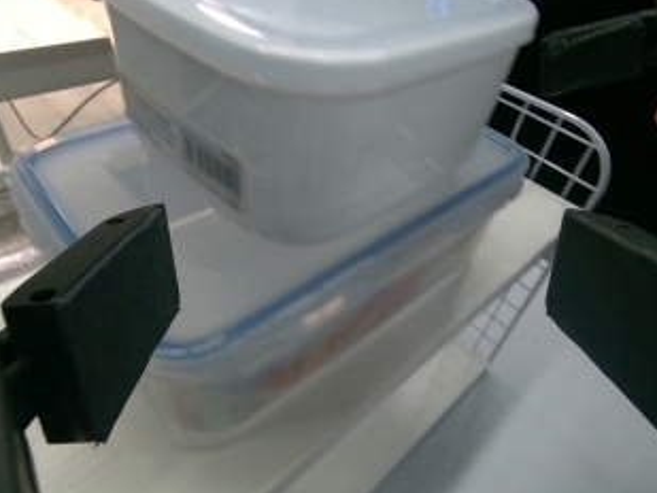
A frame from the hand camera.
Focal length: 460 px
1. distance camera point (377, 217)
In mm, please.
171 millimetres
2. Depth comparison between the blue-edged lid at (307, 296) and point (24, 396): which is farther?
the blue-edged lid at (307, 296)
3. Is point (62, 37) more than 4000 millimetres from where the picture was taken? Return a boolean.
false
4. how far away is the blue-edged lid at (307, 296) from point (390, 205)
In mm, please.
52 millimetres
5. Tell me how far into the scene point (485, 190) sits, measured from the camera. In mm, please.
194 millimetres
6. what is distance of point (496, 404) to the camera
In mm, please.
421 millimetres
